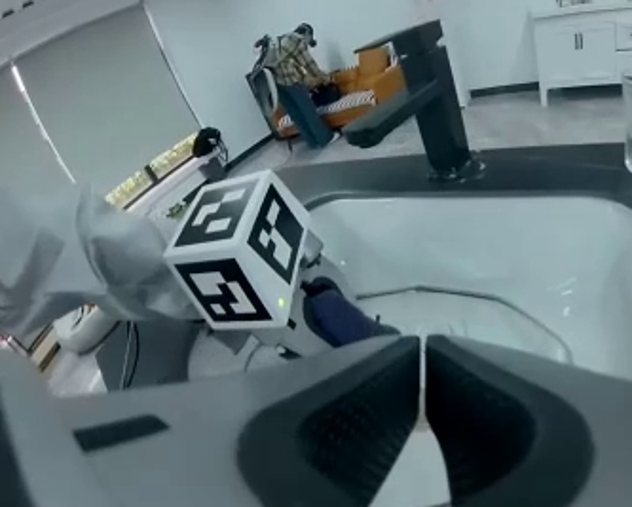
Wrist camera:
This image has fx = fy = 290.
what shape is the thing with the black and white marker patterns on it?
it's shaped like a cube.
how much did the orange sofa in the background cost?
can't tell from the photo
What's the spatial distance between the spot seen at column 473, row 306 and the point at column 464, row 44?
284.8 cm
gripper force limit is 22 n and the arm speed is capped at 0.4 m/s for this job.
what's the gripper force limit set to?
22 n
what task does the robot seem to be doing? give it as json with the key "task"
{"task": "working at a sink"}
